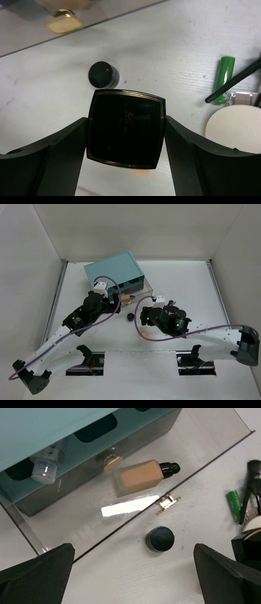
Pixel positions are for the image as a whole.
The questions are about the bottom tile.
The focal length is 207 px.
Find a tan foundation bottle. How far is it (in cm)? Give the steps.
Pixel: (139, 478)
Edges: (113, 484), (178, 465)
Span in the image = √((178 - 113)² + (484 - 465)²) = 68 px
Real span ≈ 10.1 cm
Depth = focal length × real span / span in the image = 207 × 10.1 / 68 = 30.7 cm
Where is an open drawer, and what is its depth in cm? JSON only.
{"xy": [201, 433], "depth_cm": 46.2}
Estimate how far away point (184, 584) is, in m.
0.389
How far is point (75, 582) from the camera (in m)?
0.348
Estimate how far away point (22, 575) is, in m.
0.086
